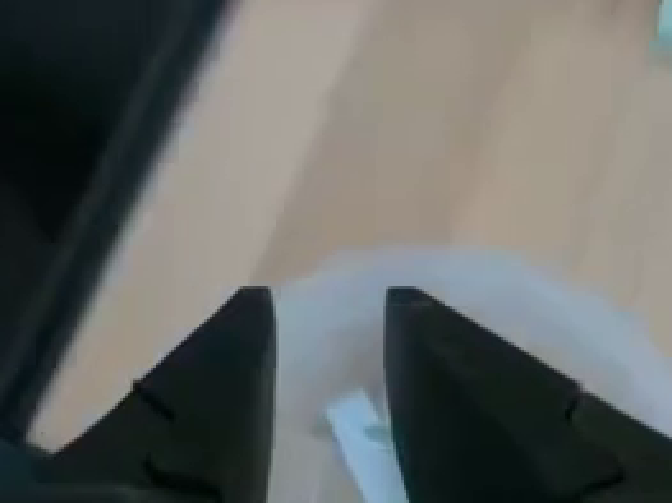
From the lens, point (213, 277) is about 24.0 cm away.
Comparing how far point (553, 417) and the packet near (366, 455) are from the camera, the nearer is point (553, 417).
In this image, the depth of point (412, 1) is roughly 25.0 cm.
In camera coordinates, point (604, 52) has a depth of 23.2 cm.
